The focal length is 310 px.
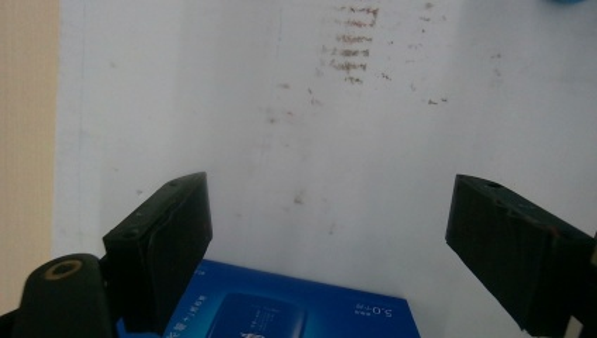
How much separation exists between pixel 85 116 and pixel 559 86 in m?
0.417

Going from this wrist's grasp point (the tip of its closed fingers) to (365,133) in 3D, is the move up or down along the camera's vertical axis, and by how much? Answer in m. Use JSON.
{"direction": "up", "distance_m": 0.039}

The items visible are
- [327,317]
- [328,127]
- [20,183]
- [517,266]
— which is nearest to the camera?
[517,266]

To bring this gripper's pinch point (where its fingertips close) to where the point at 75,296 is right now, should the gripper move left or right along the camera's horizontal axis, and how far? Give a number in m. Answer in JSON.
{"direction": "left", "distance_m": 0.049}

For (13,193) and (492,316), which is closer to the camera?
(492,316)

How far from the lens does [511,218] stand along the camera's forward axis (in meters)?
0.067

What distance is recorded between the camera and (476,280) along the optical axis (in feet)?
0.910

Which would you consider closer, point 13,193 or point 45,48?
point 45,48

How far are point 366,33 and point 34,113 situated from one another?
325mm

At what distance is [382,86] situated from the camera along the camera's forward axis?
25.8cm

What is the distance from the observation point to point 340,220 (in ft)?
0.920

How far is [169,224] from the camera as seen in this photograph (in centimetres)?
7.4

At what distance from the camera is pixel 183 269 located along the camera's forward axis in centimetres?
8.1

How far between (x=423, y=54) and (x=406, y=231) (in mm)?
153

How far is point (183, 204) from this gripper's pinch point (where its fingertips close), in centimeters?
5.2

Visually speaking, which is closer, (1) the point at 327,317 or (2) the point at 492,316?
(1) the point at 327,317

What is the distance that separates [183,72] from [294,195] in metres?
0.149

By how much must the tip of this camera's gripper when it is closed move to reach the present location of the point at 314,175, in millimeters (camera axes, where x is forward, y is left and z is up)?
(162, -5, 2)

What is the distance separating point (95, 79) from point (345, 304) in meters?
0.306

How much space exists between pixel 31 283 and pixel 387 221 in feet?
0.840

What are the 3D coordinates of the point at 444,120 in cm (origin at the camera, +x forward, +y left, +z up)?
(25.7, -12.3, 4.1)

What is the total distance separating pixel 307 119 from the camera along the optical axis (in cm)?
26.8

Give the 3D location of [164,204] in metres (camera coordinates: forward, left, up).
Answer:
(0.078, 0.034, -0.009)

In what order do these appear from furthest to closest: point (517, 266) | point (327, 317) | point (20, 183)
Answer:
1. point (20, 183)
2. point (327, 317)
3. point (517, 266)

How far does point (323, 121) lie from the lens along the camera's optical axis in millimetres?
267

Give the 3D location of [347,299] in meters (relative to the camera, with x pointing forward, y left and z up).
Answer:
(0.271, -0.043, -0.115)

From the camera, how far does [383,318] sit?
0.251 meters
